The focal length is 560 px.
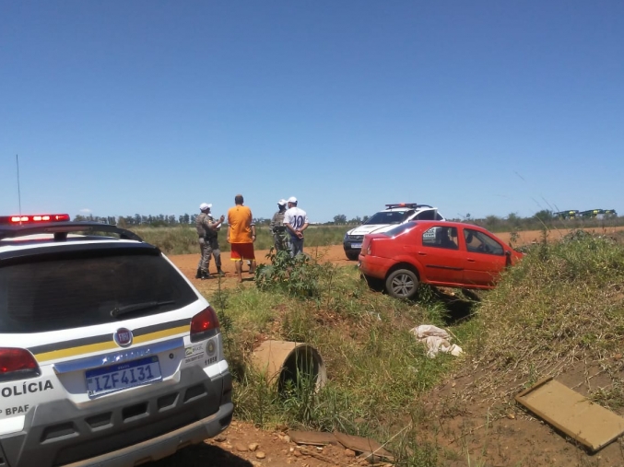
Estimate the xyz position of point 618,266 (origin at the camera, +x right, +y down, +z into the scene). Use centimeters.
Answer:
(382, 42, 697)

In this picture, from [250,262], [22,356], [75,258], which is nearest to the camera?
[22,356]

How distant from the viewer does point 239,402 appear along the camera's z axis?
17.7 feet

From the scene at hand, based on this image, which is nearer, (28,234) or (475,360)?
(28,234)

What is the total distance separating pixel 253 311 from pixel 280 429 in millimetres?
2568

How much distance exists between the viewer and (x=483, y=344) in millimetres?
7007

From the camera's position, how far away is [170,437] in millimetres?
3389

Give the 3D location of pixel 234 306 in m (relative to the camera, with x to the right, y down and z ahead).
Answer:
(-1.07, 1.01, 7.84)

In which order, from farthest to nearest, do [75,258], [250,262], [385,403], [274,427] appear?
[250,262] > [385,403] > [274,427] > [75,258]

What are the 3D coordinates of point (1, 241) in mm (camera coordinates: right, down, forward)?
(-1903, 52, 3500)

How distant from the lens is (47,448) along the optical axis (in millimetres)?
2908

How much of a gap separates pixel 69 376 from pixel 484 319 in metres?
6.00

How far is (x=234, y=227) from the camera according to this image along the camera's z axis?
1180 cm

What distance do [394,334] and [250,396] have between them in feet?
11.2

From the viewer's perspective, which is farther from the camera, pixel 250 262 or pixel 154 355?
pixel 250 262

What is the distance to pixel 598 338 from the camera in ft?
19.6

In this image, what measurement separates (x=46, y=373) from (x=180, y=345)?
2.66 feet

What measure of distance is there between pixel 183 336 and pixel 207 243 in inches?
370

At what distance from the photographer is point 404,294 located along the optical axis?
10.4 m

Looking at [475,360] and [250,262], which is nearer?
[475,360]

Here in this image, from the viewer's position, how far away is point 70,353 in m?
3.03

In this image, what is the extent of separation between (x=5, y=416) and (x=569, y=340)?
18.1 ft

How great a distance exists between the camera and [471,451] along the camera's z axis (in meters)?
5.41
